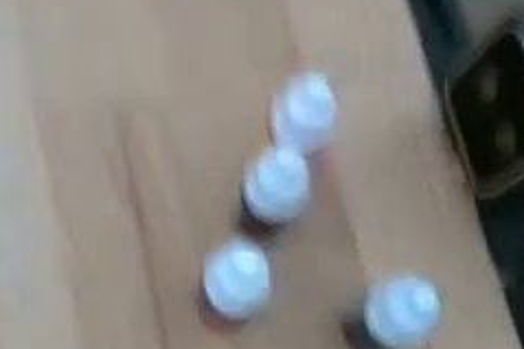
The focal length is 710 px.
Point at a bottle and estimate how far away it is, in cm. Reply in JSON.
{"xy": [305, 104], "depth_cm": 19.9}
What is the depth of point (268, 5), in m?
0.26
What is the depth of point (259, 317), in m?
0.23
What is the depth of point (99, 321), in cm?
22.2
